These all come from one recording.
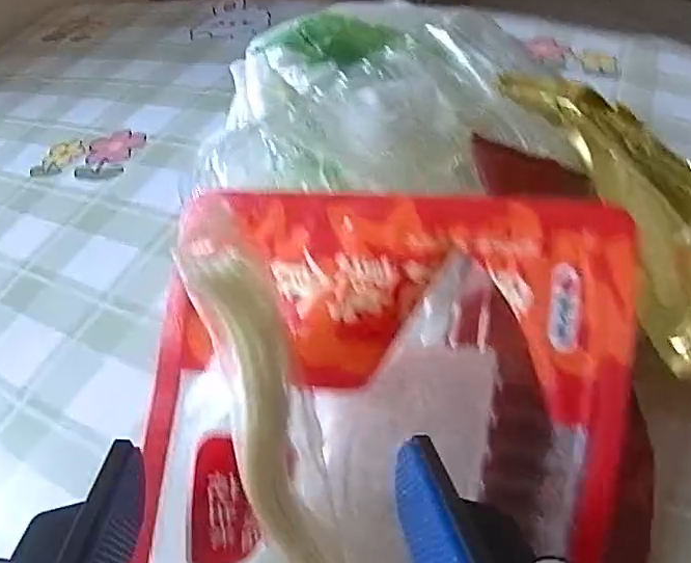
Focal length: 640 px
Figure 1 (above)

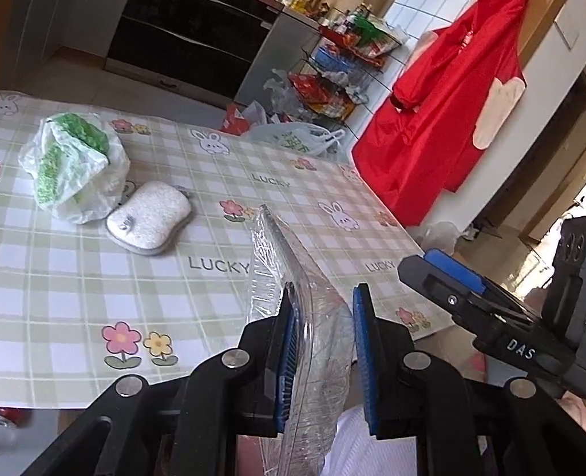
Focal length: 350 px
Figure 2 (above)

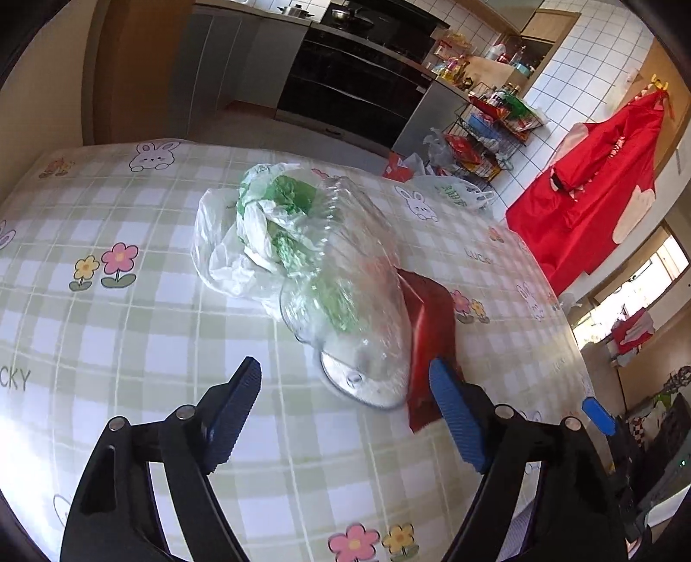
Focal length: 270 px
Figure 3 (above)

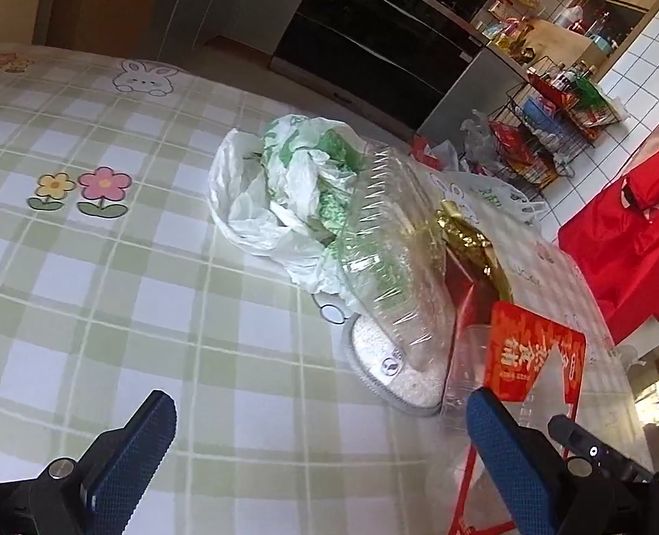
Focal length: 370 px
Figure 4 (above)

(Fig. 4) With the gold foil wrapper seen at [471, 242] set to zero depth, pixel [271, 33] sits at 139 cm.
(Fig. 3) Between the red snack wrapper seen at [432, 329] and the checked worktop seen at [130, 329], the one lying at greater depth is the red snack wrapper.
